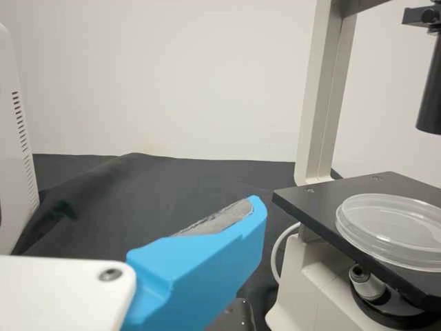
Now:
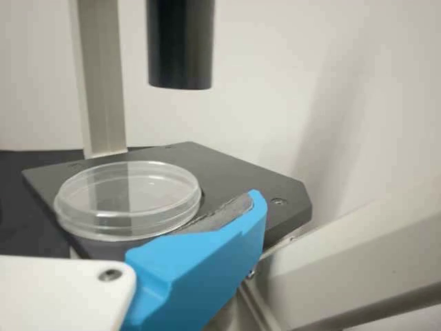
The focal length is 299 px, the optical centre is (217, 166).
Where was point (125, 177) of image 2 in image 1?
[387, 209]
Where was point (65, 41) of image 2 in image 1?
[239, 66]
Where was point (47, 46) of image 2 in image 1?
[223, 71]
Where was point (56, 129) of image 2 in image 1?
[216, 140]
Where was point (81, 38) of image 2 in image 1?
[321, 79]
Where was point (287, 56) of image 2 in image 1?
out of view
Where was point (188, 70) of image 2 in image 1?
out of view
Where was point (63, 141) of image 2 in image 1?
[219, 151]
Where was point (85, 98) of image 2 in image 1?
[312, 129]
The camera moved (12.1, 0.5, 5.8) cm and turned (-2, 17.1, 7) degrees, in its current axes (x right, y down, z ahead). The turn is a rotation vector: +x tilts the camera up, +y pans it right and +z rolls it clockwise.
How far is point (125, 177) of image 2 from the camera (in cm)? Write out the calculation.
Match in image 1: (387, 209)
Lens distortion: small
Without the rotation = (387, 209) rotated by (2, -17.1, -7) degrees = (286, 181)
Shift in x = 286 - 125 = 161 px
Pixels from centre = 286 - 217 = 69 px
Depth = (focal length * move right - pixels from centre * move ahead) / shift = (299 * 12.1 - 69 * 5.8) / 161 = (3617.9 - 400.2) / 161 = 3217.7 / 161 = 20.0 cm
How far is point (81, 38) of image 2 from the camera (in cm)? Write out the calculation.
Match in image 1: (321, 79)
Lens distortion: small
Without the rotation = (321, 79) rotated by (2, -17.1, -7) degrees = (217, 66)
Shift in x = 217 - 81 = 136 px
Pixels from centre = 217 - 217 = 0 px
Depth = (focal length * move right - pixels from centre * move ahead) / shift = (299 * 12.1 - 0 * 5.8) / 136 = (3617.9 - 0) / 136 = 3617.9 / 136 = 26.6 cm
